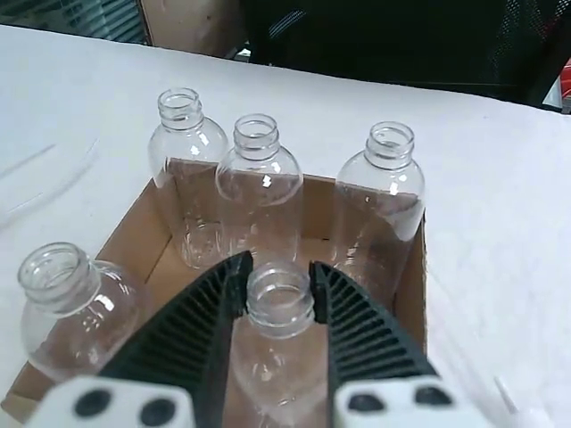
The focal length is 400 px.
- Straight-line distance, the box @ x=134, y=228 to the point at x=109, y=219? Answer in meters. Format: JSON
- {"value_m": 0.074}
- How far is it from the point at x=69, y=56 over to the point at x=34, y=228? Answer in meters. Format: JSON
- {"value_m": 0.252}
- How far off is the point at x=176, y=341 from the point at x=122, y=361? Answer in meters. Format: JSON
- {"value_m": 0.012}
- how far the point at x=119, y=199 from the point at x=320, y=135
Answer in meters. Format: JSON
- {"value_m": 0.167}
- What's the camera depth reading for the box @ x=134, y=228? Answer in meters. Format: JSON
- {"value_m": 0.219}
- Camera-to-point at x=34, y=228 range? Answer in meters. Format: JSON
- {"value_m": 0.274}
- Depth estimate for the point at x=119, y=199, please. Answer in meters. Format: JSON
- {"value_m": 0.294}
